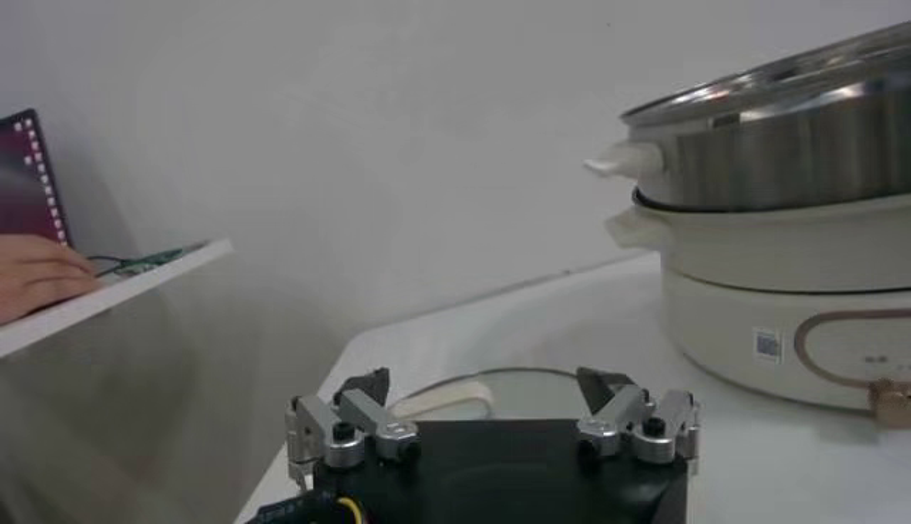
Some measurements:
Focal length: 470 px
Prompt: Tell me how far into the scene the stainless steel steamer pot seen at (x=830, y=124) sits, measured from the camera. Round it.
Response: In this image, the depth of the stainless steel steamer pot seen at (x=830, y=124) is roughly 25 cm.

